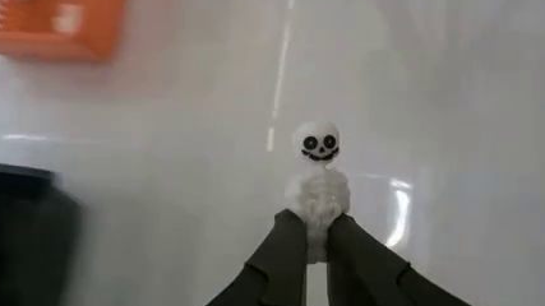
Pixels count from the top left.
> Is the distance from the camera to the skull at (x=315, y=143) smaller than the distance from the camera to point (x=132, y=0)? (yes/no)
yes
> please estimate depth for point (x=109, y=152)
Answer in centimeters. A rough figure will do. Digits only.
29
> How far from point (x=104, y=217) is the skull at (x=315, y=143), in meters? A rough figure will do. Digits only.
0.22
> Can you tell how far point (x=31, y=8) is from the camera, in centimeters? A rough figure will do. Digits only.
31
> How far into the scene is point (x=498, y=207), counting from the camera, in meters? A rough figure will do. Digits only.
0.25
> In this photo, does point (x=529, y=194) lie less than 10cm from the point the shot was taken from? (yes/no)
no
